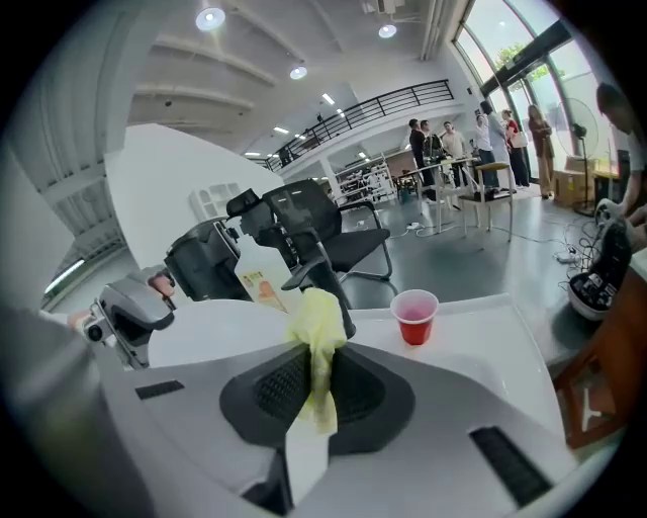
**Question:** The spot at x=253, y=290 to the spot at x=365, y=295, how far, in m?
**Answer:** about 0.970 m

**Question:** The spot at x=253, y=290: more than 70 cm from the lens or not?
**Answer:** no

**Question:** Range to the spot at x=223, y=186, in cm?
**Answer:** about 232.0 cm

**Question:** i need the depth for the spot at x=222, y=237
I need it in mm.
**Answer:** about 1279 mm

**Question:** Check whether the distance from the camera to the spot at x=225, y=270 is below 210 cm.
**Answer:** yes

